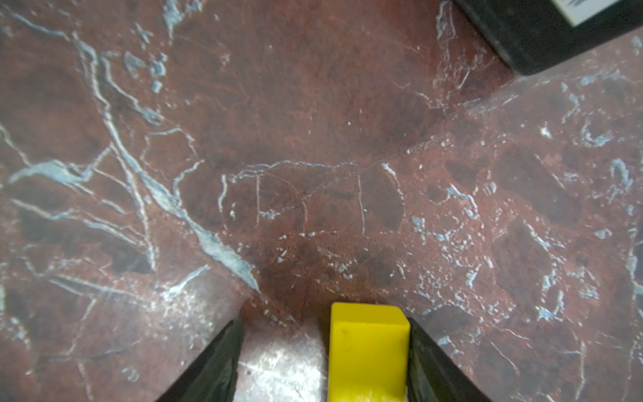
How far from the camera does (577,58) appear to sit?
11.2 centimetres

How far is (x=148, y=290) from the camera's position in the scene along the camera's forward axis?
0.308 feet

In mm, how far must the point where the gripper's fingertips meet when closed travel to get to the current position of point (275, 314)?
21

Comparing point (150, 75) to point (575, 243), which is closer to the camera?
point (150, 75)

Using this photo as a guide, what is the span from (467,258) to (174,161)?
13.9cm

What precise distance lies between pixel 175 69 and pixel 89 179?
5.4 cm

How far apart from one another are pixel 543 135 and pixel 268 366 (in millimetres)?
167

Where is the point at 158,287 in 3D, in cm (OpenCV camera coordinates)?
(-6.8, 3.4, 9.4)

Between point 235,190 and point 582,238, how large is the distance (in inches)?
6.83

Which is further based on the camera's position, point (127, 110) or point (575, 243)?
point (575, 243)

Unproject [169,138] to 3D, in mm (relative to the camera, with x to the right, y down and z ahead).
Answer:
(-63, -24, 93)

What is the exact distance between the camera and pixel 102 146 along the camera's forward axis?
0.296 ft

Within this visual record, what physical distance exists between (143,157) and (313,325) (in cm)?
9.8

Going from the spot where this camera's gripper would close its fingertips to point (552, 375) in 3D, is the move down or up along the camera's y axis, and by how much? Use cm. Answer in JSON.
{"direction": "down", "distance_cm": 3.4}

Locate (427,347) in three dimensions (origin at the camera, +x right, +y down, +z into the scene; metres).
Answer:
(0.035, 0.046, 0.075)

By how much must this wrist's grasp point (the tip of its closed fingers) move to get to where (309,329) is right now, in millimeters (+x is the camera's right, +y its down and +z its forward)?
(-5, 4, 6)

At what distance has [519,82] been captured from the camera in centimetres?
10.9

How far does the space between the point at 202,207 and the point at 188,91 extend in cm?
4.5

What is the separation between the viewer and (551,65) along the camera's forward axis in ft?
0.30

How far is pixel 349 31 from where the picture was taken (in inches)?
3.91

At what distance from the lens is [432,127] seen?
0.10m

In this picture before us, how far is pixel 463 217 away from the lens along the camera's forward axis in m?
0.11

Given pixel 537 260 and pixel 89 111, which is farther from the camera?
pixel 537 260

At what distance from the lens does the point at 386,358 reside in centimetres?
8.4

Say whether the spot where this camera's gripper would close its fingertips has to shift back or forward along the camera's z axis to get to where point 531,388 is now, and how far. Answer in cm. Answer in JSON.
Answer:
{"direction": "forward", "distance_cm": 2.0}
